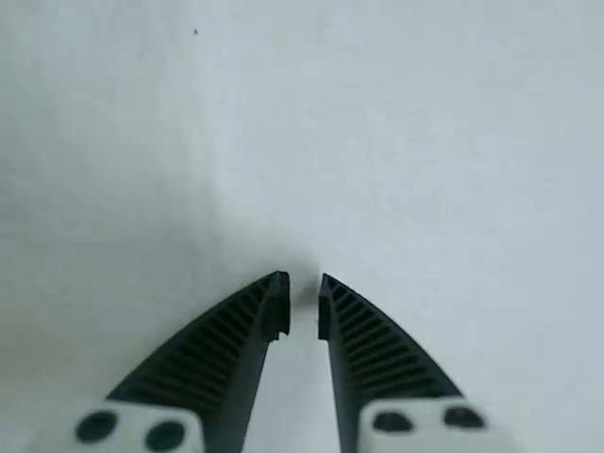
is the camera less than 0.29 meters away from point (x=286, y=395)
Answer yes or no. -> yes
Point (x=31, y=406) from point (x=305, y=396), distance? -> approx 75 millimeters
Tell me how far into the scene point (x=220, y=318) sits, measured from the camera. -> 104 millimeters or so.
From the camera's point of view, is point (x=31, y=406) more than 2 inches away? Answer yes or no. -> yes
